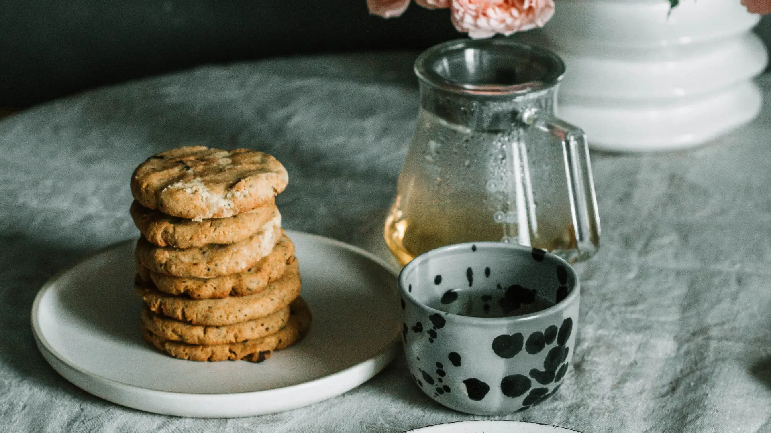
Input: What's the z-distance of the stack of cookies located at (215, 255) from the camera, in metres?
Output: Its depth is about 0.666 metres.
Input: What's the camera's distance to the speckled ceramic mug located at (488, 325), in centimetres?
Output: It's 62.0 centimetres away.
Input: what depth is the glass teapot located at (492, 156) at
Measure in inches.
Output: I'd say 29.6 inches.
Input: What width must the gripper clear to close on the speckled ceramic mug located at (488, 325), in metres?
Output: Around 0.087 metres across.
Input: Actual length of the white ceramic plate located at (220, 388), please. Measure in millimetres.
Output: Approximately 195 millimetres.
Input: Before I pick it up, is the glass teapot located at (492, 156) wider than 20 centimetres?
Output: No
